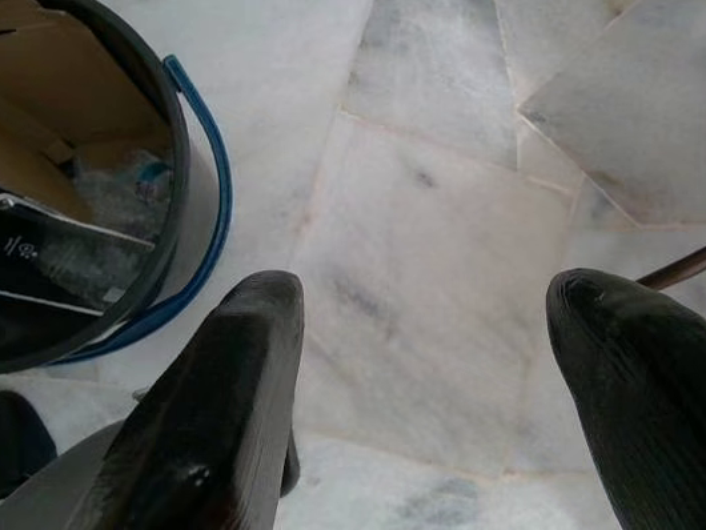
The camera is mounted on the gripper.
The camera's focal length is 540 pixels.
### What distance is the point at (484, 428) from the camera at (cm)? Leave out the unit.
68.4

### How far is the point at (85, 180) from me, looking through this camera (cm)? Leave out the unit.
61.3

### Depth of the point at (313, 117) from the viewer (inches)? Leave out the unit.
27.1

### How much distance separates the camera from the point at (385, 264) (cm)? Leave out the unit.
68.5

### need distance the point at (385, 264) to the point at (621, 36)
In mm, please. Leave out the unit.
449

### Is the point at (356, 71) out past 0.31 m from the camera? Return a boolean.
True

